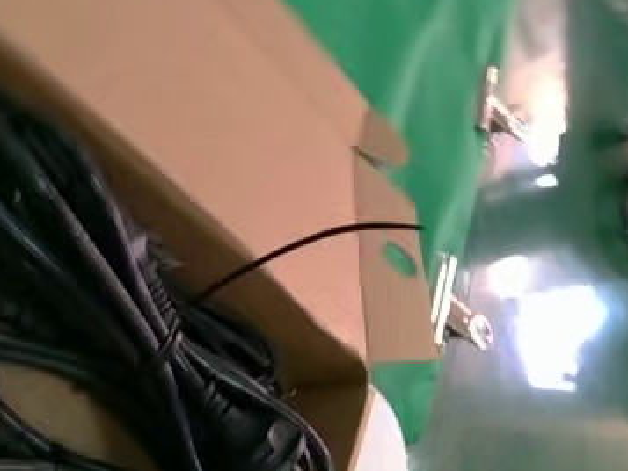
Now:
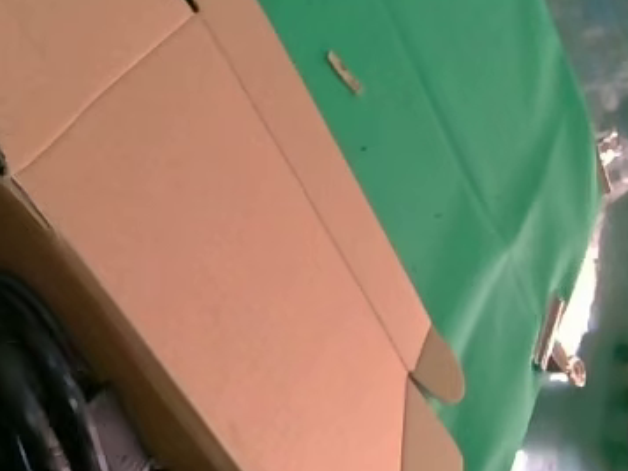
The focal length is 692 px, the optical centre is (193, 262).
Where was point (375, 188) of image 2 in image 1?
out of view
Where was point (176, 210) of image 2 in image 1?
[101, 15]
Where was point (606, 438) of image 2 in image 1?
[598, 225]
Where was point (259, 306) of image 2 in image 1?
[194, 89]
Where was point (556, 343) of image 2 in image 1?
[494, 106]
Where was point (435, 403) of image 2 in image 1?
[384, 169]
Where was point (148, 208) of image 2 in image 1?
[75, 14]
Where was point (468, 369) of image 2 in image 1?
[410, 137]
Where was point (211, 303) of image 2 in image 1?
[149, 85]
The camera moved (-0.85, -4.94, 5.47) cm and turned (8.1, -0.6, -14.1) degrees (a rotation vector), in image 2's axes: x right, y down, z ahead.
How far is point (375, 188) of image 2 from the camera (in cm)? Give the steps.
In image 1: out of view, so can't triangulate
Depth ~ 40.7 cm
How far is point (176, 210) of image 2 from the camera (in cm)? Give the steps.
In image 1: (101, 15)
Lens distortion: small
Without the rotation = (101, 15) rotated by (-8.1, 0.6, 14.1) degrees = (161, 107)
Shift in y = 107 - 210 = -103 px
Pixels from centre = 107 - 262 = -155 px
Depth = (focal length * move down - pixels from centre * move ahead) / shift = (692 * (-4.94) - (-155) * 5.47) / (-103) = (-3418.48 - (-847.85)) / (-103) = -2570.63 / (-103) = 25.0 cm
